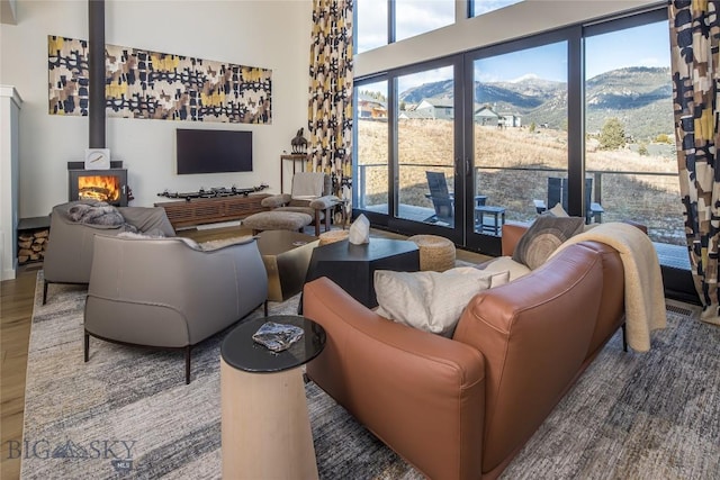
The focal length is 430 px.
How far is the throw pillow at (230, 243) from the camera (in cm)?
254.5
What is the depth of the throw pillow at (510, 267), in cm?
271.9
